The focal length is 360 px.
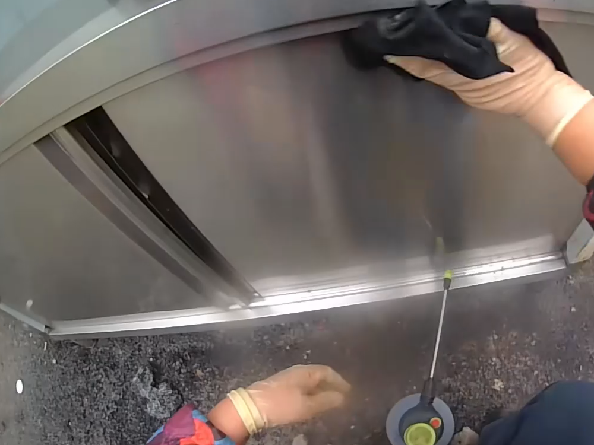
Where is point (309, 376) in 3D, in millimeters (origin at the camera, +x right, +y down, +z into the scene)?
(9, 176, 393)

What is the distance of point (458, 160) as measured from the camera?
73.3 cm

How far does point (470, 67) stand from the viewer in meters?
0.192

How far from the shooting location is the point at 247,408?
0.341 meters

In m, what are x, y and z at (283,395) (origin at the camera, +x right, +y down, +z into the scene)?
(-0.021, 0.182, 0.355)

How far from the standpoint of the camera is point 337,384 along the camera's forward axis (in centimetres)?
42.2

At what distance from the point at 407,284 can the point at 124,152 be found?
55.5cm

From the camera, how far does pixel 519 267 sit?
61.5 centimetres

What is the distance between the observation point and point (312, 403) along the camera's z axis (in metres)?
0.371

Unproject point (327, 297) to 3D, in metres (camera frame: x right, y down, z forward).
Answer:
(0.059, 0.151, 0.717)

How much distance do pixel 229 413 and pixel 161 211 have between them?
0.957 feet

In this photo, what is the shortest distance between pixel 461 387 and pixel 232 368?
1.870 ft

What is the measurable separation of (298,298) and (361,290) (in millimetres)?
127

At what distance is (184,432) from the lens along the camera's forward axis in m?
0.328

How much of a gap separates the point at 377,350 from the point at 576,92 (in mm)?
713

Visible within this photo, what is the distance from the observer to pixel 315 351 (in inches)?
33.23

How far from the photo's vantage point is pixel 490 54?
0.190 metres

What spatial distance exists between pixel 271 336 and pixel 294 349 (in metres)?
0.074
